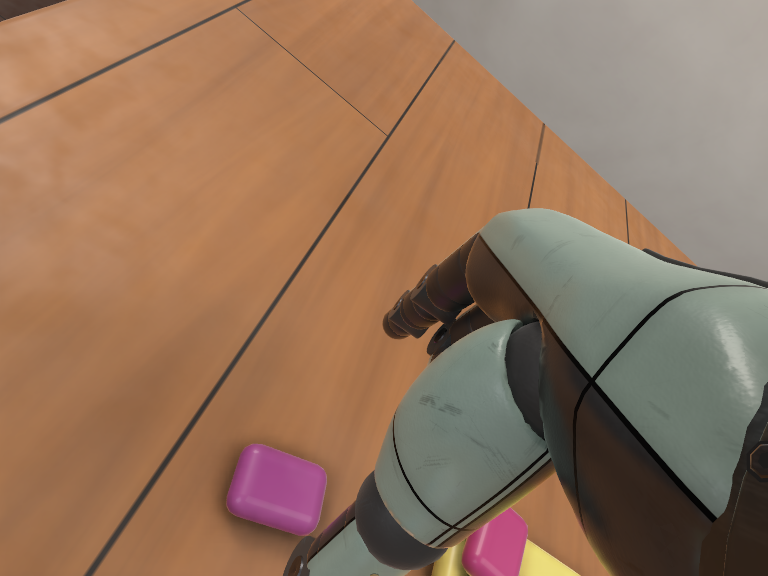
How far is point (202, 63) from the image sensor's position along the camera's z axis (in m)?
0.33

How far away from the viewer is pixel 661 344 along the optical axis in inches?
2.54

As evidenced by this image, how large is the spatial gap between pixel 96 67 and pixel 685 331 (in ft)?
1.05

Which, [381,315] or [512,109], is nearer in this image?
[381,315]

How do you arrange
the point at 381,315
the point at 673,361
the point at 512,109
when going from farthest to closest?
1. the point at 512,109
2. the point at 381,315
3. the point at 673,361

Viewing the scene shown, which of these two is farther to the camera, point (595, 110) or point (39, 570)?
point (595, 110)

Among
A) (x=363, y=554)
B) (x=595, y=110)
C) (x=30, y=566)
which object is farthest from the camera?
(x=595, y=110)

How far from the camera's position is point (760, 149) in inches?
48.55

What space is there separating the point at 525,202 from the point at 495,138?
0.08 m

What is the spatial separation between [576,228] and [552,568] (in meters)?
0.23

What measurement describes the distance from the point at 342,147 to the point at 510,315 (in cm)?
29.6

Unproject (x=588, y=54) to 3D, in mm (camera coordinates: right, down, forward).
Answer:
(487, -556, 1213)

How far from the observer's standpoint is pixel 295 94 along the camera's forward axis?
0.37 m

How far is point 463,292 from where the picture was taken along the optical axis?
15.8 centimetres

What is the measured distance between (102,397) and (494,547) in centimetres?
18.2

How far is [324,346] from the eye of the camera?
27.5cm

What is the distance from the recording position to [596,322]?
7.4cm

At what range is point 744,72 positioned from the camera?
114.3 centimetres

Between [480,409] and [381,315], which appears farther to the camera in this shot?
[381,315]

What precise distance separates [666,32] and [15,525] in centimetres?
139.0

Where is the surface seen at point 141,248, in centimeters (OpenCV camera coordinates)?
(-11.5, -1.9, 24.3)

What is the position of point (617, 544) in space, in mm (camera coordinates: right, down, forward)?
(29, 32, 64)

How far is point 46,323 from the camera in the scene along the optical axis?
0.666 ft
